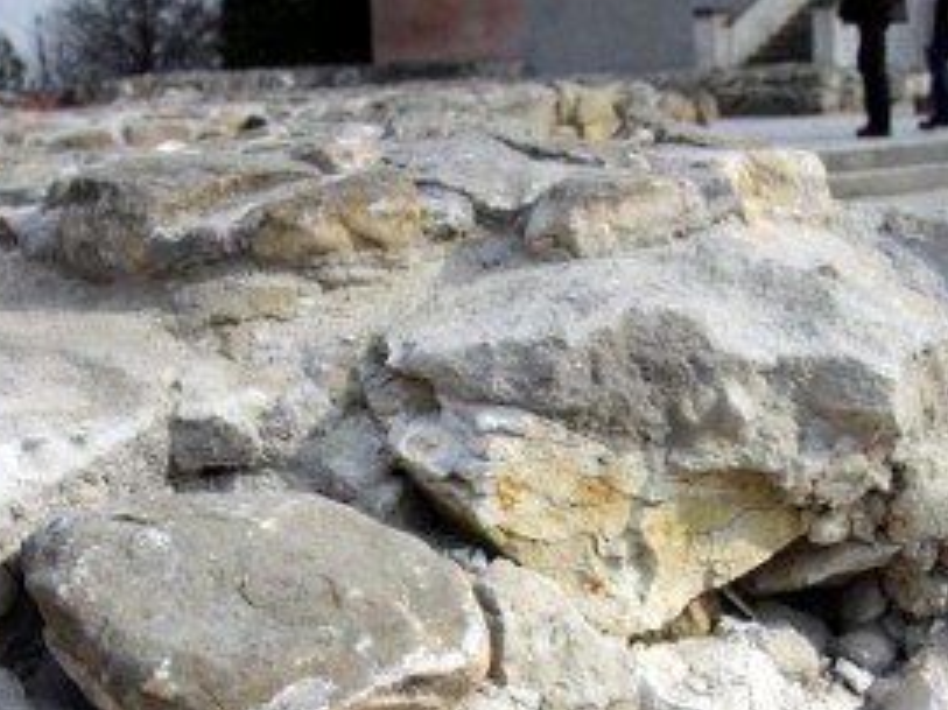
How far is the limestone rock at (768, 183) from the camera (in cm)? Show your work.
Edge pixels: (706, 173), (826, 168)
Actual size ≈ 19.3 cm
Apparent size = √((826 − 706)² + (173 − 168)²) = 120 px
Focal length ≈ 1780 px
Distance from the camera = focal length × actual size ÷ apparent size = 1780 × 19.3 ÷ 120 = 286.3 cm
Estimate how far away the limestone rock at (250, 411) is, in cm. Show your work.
Edge pixels: (167, 415), (331, 415)
Actual size ≈ 21.8 cm
Apparent size = 331 − 167 = 164 px
Distance from the camera = focal length × actual size ÷ apparent size = 1780 × 21.8 ÷ 164 = 236.6 cm
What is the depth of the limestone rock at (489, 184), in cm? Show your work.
Edge pixels: (392, 144), (540, 197)
Actual size ≈ 25.1 cm
Apparent size = √((540 − 392)² + (197 − 144)²) = 157 px
Distance from the camera = focal length × actual size ÷ apparent size = 1780 × 25.1 ÷ 157 = 284.6 cm
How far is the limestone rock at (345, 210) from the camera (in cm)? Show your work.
Edge pixels: (244, 239), (423, 213)
Actual size ≈ 26.5 cm
Apparent size = √((423 − 244)² + (239 − 213)²) = 181 px
Distance from the camera = focal length × actual size ÷ apparent size = 1780 × 26.5 ÷ 181 = 260.6 cm
